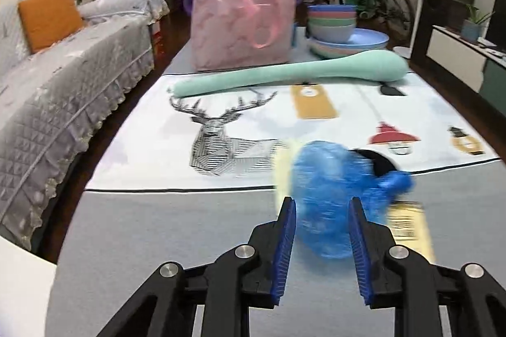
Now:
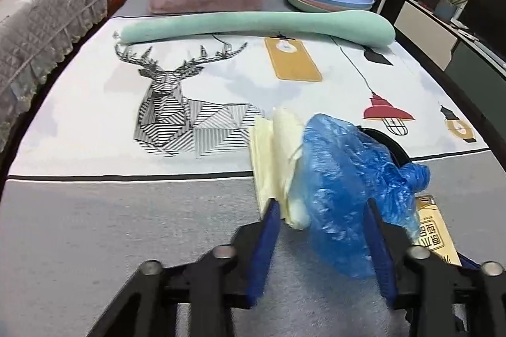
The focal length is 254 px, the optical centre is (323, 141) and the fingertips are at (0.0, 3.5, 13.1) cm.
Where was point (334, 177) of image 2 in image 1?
[316, 187]
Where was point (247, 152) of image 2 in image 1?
[272, 172]
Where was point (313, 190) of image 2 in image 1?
[300, 198]
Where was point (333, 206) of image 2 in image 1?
[314, 210]
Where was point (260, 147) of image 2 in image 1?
[281, 168]
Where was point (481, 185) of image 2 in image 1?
[481, 191]
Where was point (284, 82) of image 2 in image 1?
[304, 121]
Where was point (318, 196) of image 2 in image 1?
[303, 202]
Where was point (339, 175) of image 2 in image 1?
[321, 185]
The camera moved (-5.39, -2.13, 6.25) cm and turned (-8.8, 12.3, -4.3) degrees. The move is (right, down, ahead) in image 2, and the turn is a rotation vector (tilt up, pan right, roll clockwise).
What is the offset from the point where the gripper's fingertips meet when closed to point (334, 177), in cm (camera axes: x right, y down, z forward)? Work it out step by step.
In image 1: (316, 187)
Lens distortion: small
Without the rotation = (316, 187) rotated by (8.8, -12.3, 4.3) degrees = (259, 145)
Shift in x = 259 - 334 = -75 px
Pixels from centre = 259 - 323 = -64 px
Depth = (focal length * move right - pixels from centre * move ahead) / shift = (254 * (-5.39) - (-64) * 6.25) / (-75) = (-1369.06 - (-400)) / (-75) = -969.06 / (-75) = 12.9 cm
Right of the camera = (x - centre x) * depth / focal length = (334 - 323) * 12.9 / 254 = 0.6 cm
Down from the camera = (y - centre y) * depth / focal length = (177 - 141) * 12.9 / 254 = 1.8 cm
Offset = (right, down, depth) - fingertips = (0.6, 1.8, 12.9) - (0.0, 3.5, 13.1) = (0.6, -1.7, -0.2) cm
Between the fingers? maybe
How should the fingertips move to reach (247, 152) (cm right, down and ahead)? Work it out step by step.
In image 1: (272, 172)
Lens distortion: small
Without the rotation = (272, 172) rotated by (8.8, -12.3, 4.3) degrees = (211, 127)
Shift in x = 211 - 247 = -36 px
Pixels from centre = 211 - 323 = -112 px
Depth = (focal length * move right - pixels from centre * move ahead) / shift = (254 * (-5.39) - (-112) * 6.25) / (-36) = (-1369.06 - (-700)) / (-36) = -669.06 / (-36) = 18.6 cm
Right of the camera = (x - centre x) * depth / focal length = (247 - 323) * 18.6 / 254 = -5.6 cm
Down from the camera = (y - centre y) * depth / focal length = (152 - 141) * 18.6 / 254 = 0.8 cm
Offset = (right, down, depth) - fingertips = (-5.6, 0.8, 18.6) - (0.0, 3.5, 13.1) = (-5.6, -2.7, 5.5) cm
Between the fingers? no
